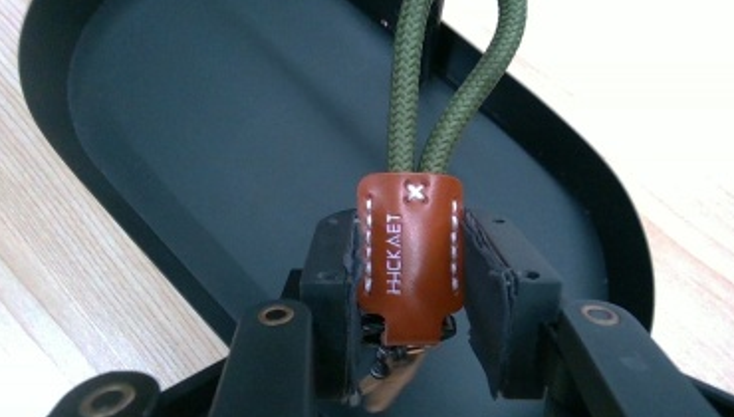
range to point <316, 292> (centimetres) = 7.3
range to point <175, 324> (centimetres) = 18.4
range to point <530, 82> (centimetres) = 21.2
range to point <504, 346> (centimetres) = 7.4
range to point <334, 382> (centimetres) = 7.6
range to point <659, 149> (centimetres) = 20.2
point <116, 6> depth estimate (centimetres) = 22.6
